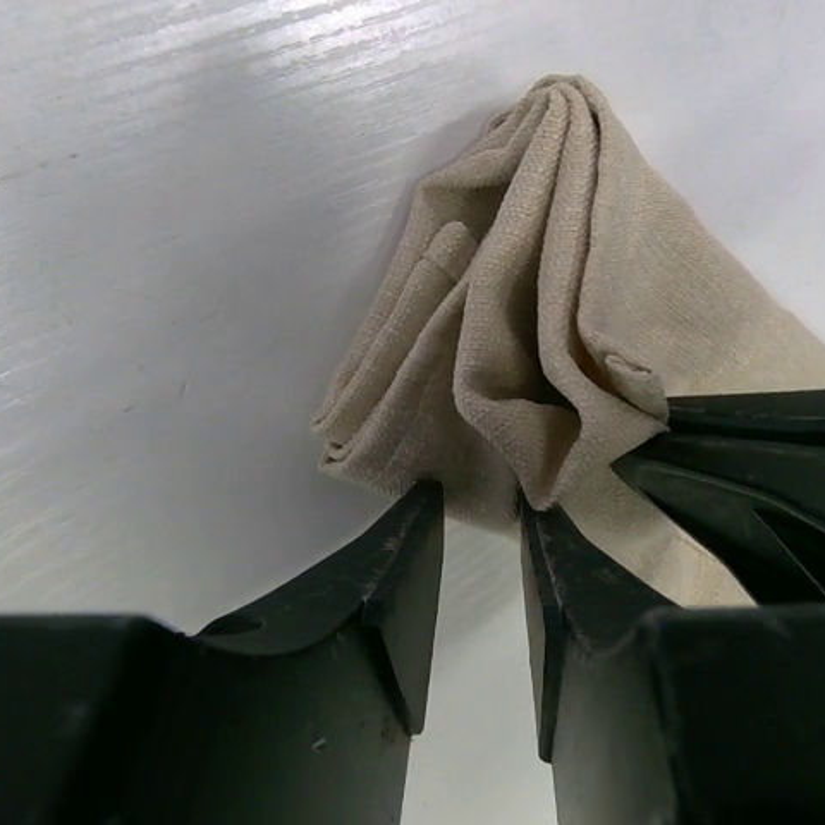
How far ahead of the fingertips is the cloth @ (557, 296), measured along the gripper's pointing direction? Answer: 0.4 in
Quick one: lateral offset from the jaws to the cloth @ (557, 296)? Answer: right: 0.6 in
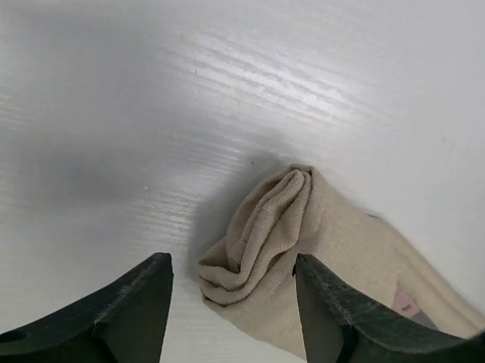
How far ahead of the fingertips is the cloth @ (294, 214), measured along the gripper's pointing direction? Answer: 1.3 in
Quick one: lateral offset from the jaws to the cloth @ (294, 214)? Answer: right: 1.0 in
